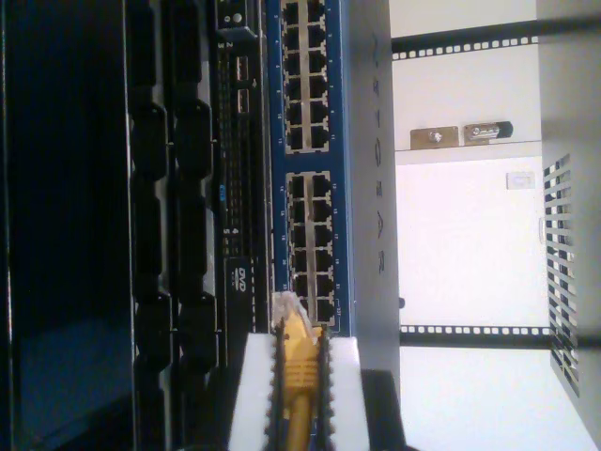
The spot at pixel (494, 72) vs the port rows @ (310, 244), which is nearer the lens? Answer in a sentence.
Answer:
The port rows @ (310, 244) are nearer.
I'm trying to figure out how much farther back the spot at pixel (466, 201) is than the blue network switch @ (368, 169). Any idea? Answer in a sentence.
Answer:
The spot at pixel (466, 201) is 113.8 inches farther back.
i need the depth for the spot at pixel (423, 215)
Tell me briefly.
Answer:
128.0 inches, roughly.
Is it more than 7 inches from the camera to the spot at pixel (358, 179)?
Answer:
Yes
